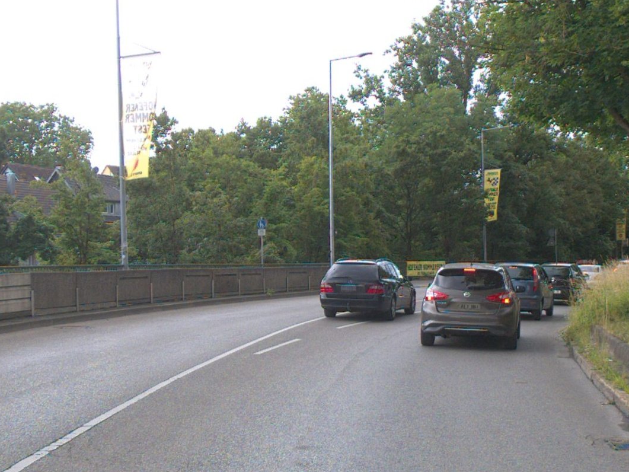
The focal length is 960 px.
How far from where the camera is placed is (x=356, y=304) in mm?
23210

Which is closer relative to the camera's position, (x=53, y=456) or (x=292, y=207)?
(x=53, y=456)

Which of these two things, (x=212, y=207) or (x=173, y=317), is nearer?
(x=173, y=317)

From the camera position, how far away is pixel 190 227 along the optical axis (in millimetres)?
45935

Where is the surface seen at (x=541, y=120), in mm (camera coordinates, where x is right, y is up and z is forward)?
(4551, 2215, 19248)

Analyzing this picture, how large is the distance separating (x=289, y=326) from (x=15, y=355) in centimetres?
779

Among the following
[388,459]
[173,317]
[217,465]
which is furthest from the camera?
[173,317]

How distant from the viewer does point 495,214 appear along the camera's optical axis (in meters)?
69.6

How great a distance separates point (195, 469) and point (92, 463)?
0.80 m

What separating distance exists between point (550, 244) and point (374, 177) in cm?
2099

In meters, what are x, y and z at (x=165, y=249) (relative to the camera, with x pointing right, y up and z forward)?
(-7.10, -0.65, 45.72)

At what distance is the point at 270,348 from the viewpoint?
54.0ft

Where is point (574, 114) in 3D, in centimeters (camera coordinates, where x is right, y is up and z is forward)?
(493, 219, 1822)

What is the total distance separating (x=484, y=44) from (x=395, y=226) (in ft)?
162

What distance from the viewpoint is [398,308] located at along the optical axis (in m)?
24.9

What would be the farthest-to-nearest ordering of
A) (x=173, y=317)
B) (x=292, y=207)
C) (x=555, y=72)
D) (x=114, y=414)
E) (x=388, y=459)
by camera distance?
(x=292, y=207), (x=173, y=317), (x=555, y=72), (x=114, y=414), (x=388, y=459)

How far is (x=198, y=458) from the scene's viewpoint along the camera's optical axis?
744 cm

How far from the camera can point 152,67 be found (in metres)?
28.2

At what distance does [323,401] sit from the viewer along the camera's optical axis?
417 inches

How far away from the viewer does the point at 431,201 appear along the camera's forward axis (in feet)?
223

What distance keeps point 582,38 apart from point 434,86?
62589mm

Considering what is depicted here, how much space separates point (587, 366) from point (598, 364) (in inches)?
38.5

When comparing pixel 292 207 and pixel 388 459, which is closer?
pixel 388 459
